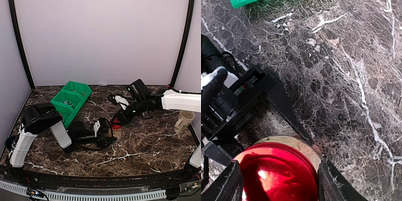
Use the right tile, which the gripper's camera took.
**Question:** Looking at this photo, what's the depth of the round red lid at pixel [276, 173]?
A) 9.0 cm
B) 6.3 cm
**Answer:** A)

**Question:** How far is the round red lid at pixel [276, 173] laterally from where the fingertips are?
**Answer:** 0.2 cm left.

